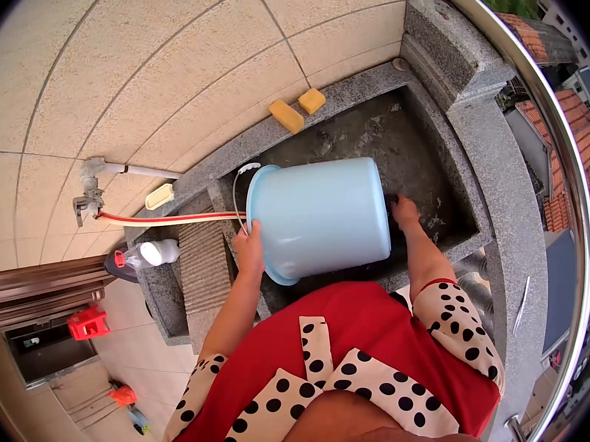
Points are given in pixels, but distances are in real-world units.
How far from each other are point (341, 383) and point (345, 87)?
0.626 m

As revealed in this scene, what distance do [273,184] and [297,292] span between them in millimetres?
371

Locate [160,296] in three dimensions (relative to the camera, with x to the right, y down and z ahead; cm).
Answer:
(-58.3, 33.0, 83.0)

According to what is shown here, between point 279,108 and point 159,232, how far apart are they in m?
0.887

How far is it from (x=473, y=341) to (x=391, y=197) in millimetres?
565

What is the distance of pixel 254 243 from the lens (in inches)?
18.12

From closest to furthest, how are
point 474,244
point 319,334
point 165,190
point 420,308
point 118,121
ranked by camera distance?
1. point 319,334
2. point 420,308
3. point 118,121
4. point 474,244
5. point 165,190

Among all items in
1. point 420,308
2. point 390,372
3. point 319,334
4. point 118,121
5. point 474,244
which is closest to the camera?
point 390,372

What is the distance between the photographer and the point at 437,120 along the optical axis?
1.500 feet

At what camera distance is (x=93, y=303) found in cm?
217.6

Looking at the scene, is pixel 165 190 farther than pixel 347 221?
Yes

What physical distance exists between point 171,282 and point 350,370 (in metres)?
0.982

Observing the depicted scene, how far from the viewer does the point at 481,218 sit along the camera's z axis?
0.434 metres

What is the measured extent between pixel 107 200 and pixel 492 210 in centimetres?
112.4

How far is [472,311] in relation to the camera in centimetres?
22.4

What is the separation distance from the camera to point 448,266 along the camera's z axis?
33.6 cm

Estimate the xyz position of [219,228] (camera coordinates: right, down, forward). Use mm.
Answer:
(-258, 27, 751)

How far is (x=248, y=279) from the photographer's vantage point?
0.422m

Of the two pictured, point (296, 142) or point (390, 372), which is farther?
point (296, 142)

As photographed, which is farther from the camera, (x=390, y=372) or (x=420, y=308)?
(x=420, y=308)

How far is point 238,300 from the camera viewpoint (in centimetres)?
39.9

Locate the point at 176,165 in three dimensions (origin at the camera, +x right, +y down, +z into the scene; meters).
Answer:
(-0.369, -0.175, 0.632)

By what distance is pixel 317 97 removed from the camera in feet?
1.680
